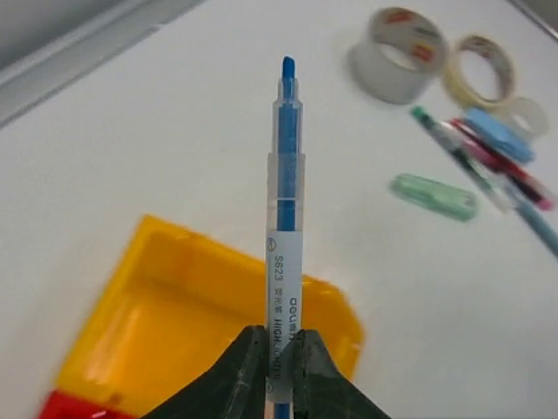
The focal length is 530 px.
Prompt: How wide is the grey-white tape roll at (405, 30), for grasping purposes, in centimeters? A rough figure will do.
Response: about 8 cm

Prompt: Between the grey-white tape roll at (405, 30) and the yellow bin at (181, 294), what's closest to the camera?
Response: the yellow bin

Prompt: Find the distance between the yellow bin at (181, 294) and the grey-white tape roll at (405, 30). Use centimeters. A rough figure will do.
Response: about 36 cm

